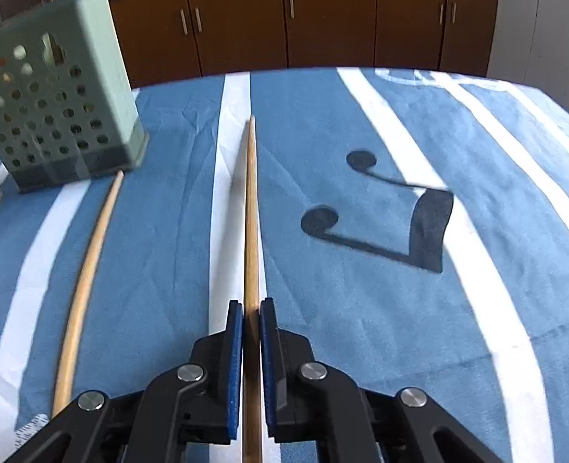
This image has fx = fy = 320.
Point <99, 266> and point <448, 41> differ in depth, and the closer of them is point <99, 266>.
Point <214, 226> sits 183 millimetres from the camera.
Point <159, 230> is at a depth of 181 millimetres.
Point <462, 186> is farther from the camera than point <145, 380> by 82 millimetres.
